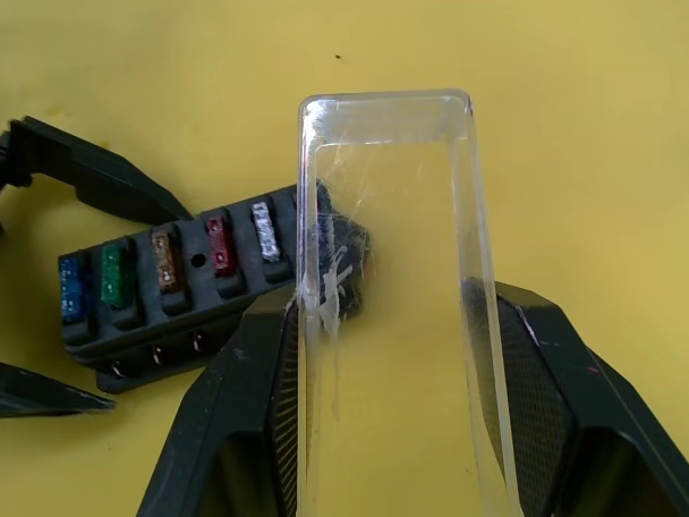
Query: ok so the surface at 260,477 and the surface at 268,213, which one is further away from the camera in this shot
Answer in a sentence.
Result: Seen from the camera, of the surface at 260,477 and the surface at 268,213 the further one is the surface at 268,213.
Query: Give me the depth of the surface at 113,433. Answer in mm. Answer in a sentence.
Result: The camera sees the surface at 113,433 at a depth of 153 mm.
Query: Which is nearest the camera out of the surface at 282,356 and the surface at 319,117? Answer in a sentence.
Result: Comparing the surface at 282,356 with the surface at 319,117, the nearer to the camera is the surface at 282,356.
